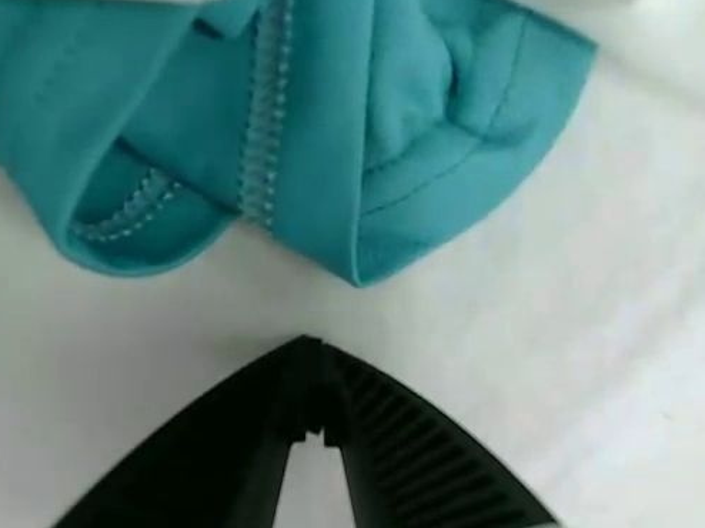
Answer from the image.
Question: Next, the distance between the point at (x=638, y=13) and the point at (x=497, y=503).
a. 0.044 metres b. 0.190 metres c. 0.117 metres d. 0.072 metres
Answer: d

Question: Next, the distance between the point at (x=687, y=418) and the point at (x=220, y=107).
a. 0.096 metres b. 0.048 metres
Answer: a

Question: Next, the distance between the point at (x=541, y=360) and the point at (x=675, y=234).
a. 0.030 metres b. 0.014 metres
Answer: a

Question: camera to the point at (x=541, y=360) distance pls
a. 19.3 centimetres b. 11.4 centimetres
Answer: b

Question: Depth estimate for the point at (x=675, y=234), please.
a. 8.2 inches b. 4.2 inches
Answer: b

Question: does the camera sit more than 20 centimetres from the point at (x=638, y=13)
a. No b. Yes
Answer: a

